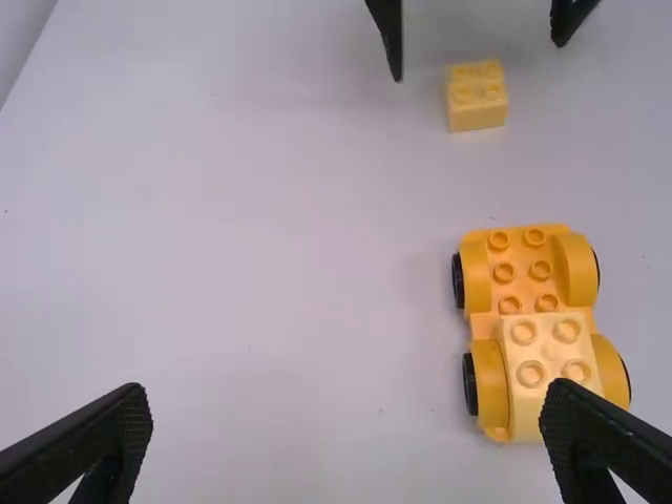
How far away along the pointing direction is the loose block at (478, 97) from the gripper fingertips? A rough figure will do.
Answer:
7 inches
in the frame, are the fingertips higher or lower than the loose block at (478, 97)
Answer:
lower
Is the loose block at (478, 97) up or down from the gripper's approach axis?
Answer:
up
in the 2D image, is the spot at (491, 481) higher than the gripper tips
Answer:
no
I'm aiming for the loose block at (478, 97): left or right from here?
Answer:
right
